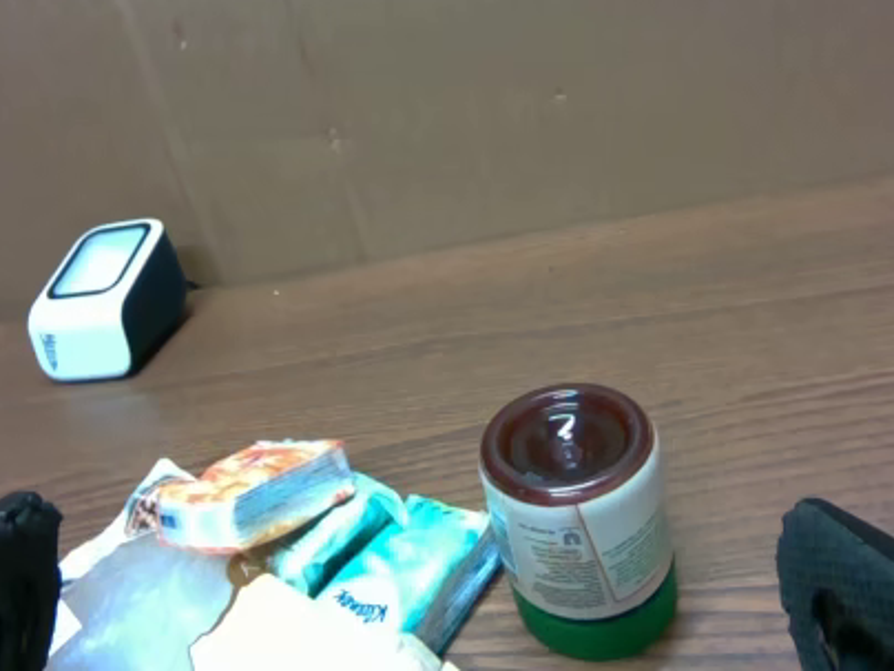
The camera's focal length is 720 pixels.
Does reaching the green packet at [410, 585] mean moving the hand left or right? That's left.
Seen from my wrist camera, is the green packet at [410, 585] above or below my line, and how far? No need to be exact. Around 16 cm down, I think.
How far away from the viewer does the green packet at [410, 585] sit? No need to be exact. Roughly 28 cm from the viewpoint.
